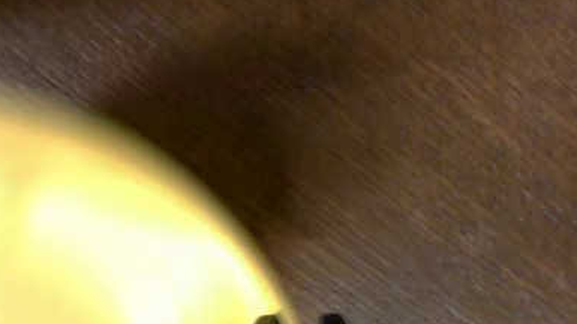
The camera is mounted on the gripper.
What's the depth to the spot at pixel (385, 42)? 113 mm
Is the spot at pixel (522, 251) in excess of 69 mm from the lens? yes
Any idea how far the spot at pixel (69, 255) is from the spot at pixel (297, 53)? 72 mm
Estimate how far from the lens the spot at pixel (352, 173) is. 116 mm
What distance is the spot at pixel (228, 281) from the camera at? 118 mm
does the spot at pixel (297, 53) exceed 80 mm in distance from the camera yes
